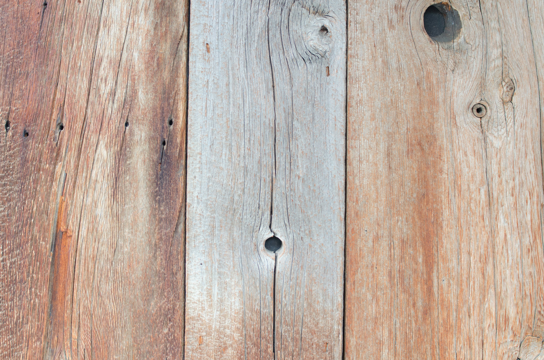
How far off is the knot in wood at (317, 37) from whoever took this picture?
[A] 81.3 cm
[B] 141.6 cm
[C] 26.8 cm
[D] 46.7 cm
D
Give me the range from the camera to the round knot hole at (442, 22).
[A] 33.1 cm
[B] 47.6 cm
B
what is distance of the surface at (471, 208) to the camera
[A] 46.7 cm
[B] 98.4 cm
A
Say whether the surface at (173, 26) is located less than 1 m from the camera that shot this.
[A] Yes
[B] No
A
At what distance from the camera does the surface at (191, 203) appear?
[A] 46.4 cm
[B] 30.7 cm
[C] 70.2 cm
A
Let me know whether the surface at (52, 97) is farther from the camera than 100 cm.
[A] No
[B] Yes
A
